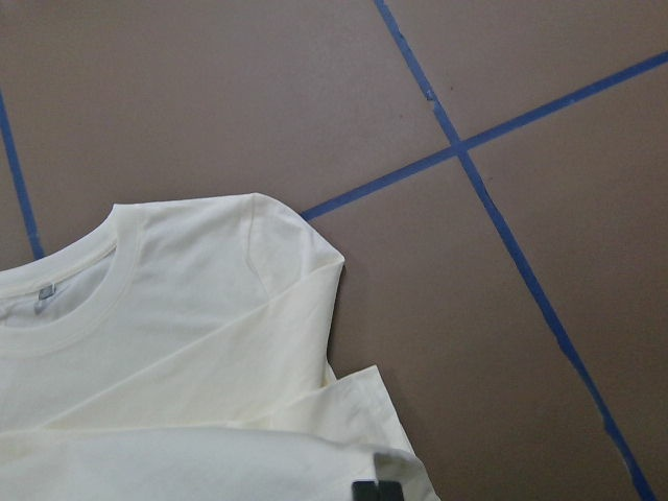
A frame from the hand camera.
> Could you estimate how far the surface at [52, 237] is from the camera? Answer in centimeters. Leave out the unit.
42
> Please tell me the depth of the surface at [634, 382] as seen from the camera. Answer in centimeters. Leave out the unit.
35
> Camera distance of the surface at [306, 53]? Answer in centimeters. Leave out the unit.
45
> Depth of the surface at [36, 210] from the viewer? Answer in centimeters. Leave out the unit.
43
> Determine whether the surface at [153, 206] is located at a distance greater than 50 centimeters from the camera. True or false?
false
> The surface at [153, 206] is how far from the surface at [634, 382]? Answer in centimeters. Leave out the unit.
40
